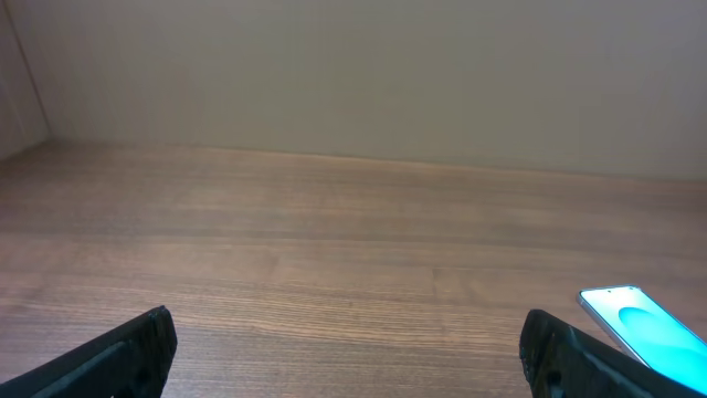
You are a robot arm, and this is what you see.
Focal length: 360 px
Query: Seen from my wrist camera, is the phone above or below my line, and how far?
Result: 17.0 cm down
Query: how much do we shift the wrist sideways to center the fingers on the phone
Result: 25.8 cm right
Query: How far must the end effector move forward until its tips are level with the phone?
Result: 16.2 cm
